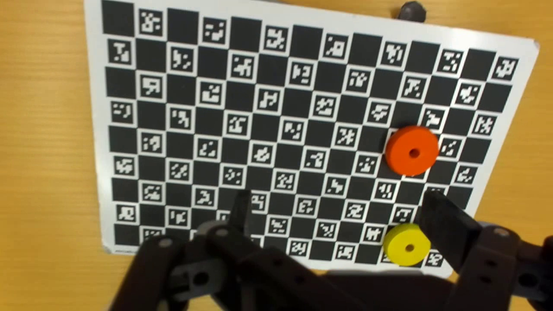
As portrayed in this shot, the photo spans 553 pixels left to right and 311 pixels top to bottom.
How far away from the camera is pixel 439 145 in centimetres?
23.8

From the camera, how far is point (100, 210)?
0.247 meters

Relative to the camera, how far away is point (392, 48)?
0.212 m

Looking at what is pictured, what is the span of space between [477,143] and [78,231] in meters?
0.323

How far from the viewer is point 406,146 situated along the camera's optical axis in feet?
0.742

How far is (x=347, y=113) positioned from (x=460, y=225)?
0.119 metres

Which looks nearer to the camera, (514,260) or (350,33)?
(514,260)

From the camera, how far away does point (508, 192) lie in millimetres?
269

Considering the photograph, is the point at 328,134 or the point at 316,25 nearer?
the point at 316,25

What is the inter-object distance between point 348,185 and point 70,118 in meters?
0.215

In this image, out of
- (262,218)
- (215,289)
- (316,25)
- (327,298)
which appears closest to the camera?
(327,298)

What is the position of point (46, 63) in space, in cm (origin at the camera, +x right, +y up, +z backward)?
(-16.2, 6.6, -22.3)

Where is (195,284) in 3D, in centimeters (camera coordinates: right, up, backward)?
(-2.9, -4.5, -11.3)

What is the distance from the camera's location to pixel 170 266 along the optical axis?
96 mm

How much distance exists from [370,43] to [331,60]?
28mm

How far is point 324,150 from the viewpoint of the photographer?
0.236 m

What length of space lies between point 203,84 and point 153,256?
0.466 feet

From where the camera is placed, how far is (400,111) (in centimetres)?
22.7

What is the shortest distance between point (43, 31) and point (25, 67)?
0.096 ft

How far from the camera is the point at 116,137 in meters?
0.227

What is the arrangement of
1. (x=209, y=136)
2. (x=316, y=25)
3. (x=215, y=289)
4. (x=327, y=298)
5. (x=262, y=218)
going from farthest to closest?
(x=262, y=218), (x=209, y=136), (x=316, y=25), (x=215, y=289), (x=327, y=298)

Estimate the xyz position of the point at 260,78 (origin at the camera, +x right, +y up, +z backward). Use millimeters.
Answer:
(-12, 54, -216)
